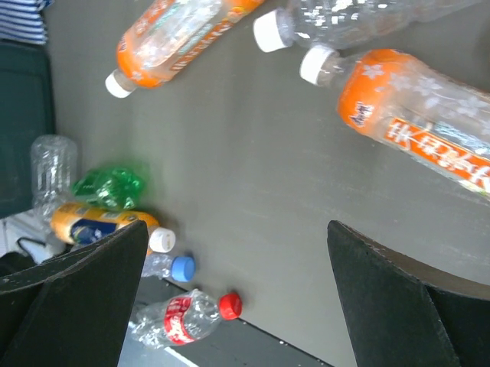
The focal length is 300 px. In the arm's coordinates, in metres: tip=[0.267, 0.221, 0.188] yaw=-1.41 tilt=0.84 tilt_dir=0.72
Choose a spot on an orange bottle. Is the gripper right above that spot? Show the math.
Orange bottle: pixel (174, 30)
Going straight down, the gripper lands at: (328, 178)
Gap right in the picture ~ -0.138 m
Gap up in the picture ~ 0.138 m
Picture right, in the arm's axes = (cos(yaw), sin(yaw)) = (cos(-1.41), sin(-1.41)) = (0.160, -0.987)
Picture up, in the arm's axes = (-sin(yaw), cos(yaw)) = (0.987, 0.160)
Move = gap right * picture right + gap up * picture up = -0.138 * (0.160, -0.987) + 0.138 * (0.987, 0.160) = (0.114, 0.158) m
New position = tip + move = (0.267, 0.221) + (0.114, 0.158) = (0.381, 0.379) m
Length of the move = sqrt(0.114**2 + 0.158**2) = 0.195 m
Lined up (within 0.02 m)? 0.195 >= 0.02, so no
